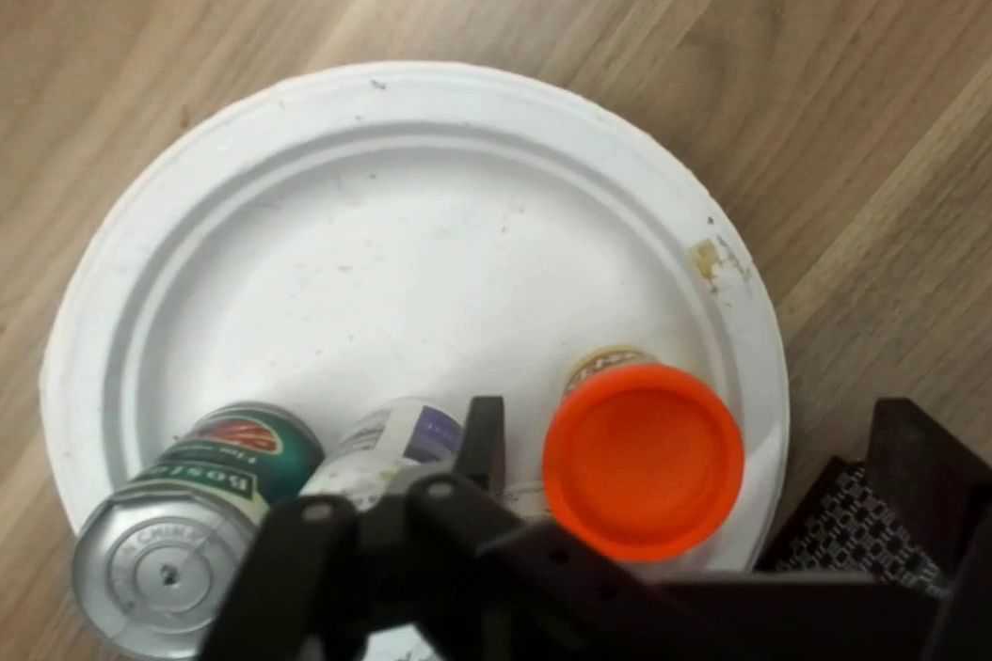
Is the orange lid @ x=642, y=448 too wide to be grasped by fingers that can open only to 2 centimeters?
yep
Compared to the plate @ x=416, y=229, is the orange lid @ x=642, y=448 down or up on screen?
down
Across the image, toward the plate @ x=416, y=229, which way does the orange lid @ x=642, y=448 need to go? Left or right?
left
